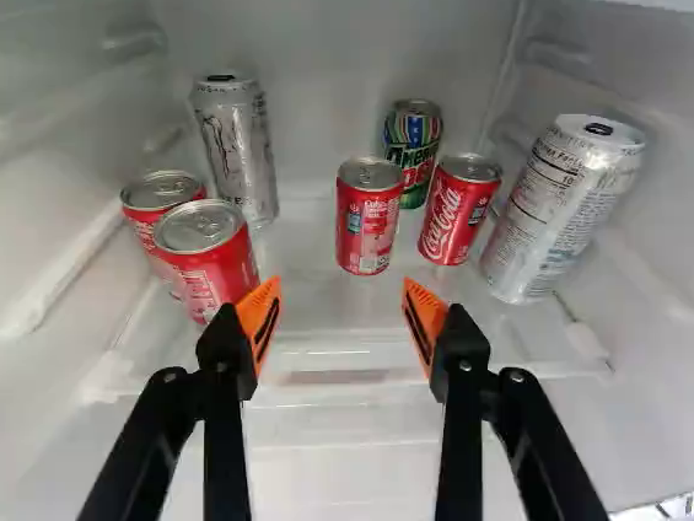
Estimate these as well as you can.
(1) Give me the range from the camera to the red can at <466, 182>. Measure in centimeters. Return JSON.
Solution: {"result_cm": 25}
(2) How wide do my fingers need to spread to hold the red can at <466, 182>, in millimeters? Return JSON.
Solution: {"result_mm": 51}
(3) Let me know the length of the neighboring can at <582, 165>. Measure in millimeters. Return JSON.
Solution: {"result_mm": 156}
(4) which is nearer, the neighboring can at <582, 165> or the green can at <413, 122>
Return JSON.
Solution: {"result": "neighboring can"}
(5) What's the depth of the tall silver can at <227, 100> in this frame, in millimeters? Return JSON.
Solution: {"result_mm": 251}
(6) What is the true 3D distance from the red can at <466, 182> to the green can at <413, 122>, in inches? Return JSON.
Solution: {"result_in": 4}
